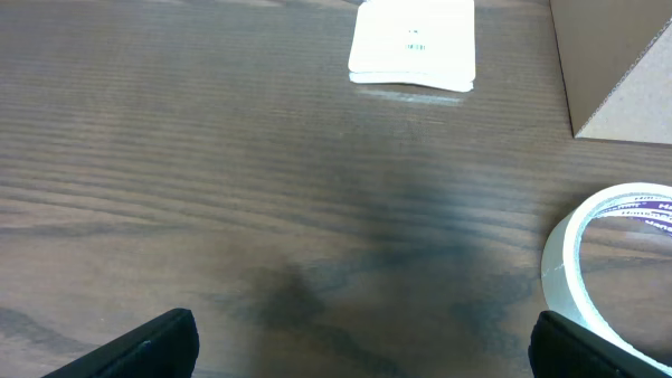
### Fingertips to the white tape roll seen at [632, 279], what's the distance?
158 mm

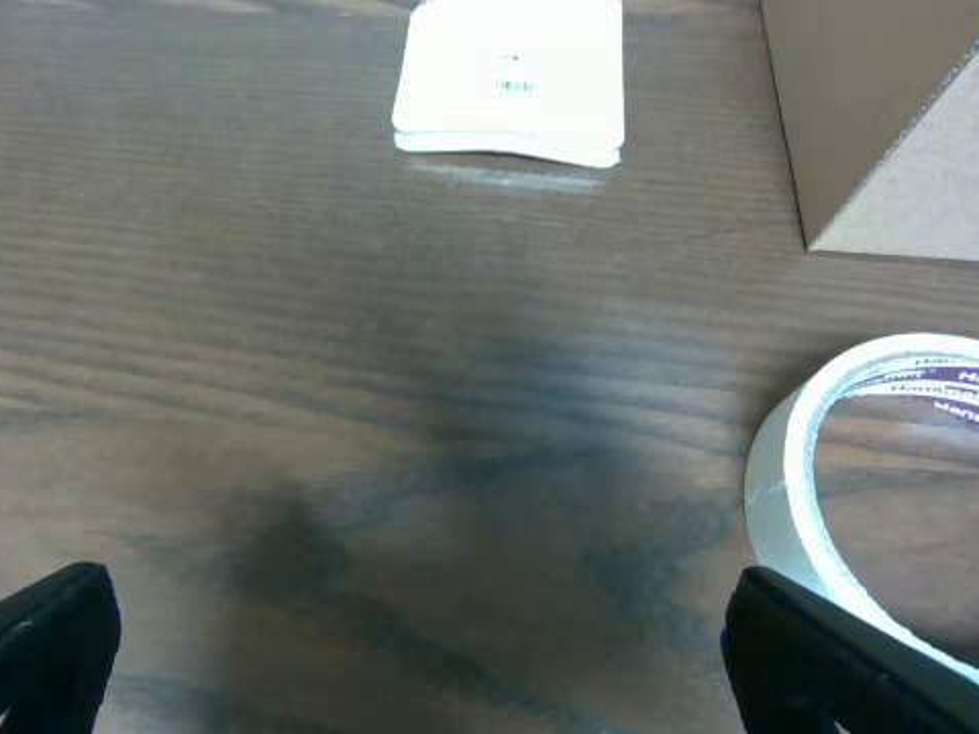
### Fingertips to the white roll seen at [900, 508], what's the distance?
155 mm

